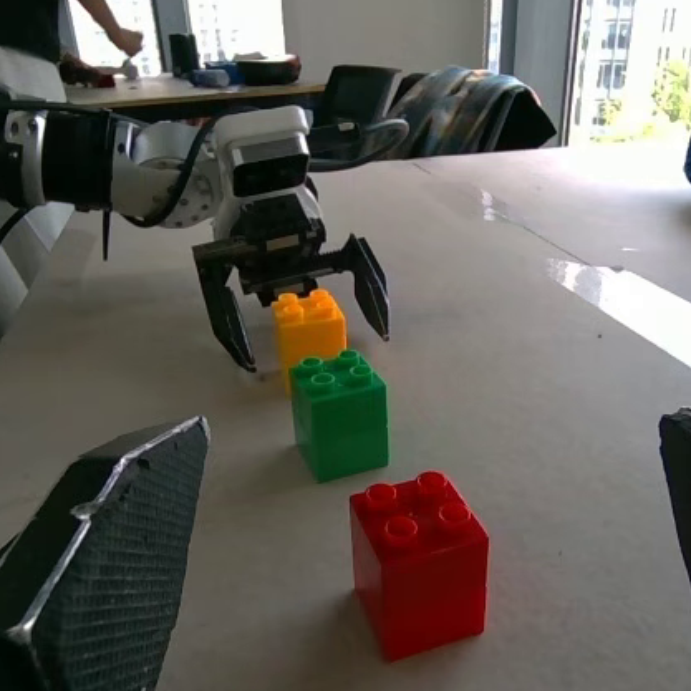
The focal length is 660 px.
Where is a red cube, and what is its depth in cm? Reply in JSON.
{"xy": [420, 557], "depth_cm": 17.0}
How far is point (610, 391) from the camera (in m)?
0.304
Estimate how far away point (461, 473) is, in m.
0.256
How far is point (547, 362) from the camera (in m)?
0.334
